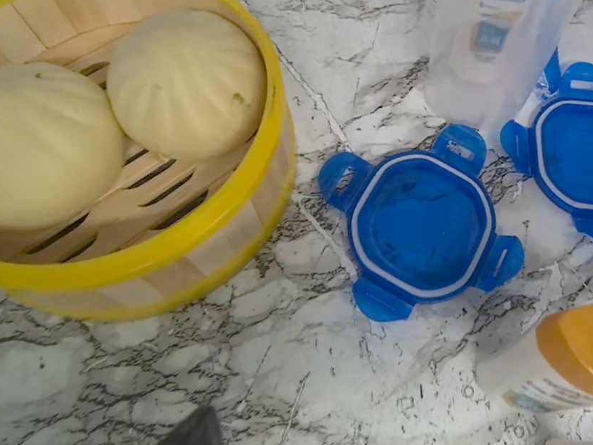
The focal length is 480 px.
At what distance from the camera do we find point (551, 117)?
11.07 inches

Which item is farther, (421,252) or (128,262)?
(421,252)

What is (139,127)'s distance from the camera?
0.25 meters

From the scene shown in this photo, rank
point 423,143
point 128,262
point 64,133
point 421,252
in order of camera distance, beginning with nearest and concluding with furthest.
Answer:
point 128,262, point 64,133, point 421,252, point 423,143

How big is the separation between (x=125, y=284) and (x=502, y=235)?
0.599ft

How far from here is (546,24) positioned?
7.66 inches

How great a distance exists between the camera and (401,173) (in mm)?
281

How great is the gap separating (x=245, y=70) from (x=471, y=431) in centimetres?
20.1

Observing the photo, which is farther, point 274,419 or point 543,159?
point 543,159

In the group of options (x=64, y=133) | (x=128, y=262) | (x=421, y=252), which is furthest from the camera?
(x=421, y=252)

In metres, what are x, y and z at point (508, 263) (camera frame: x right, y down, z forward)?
(0.114, 0.022, 0.244)

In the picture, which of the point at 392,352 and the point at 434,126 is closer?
the point at 392,352

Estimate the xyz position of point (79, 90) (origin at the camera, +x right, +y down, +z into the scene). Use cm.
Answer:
(-9.5, -5.9, 25.3)

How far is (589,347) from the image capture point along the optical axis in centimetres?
13.3

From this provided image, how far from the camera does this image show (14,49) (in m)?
0.29

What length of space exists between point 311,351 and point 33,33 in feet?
0.70

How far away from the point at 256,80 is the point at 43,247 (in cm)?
11.9

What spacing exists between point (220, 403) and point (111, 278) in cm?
7.7

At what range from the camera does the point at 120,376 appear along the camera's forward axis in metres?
0.27

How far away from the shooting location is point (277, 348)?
0.853ft

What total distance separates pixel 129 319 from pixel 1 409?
57 mm

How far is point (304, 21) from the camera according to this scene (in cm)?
33.1

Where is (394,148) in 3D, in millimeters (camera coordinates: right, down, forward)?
(62, -42, 291)
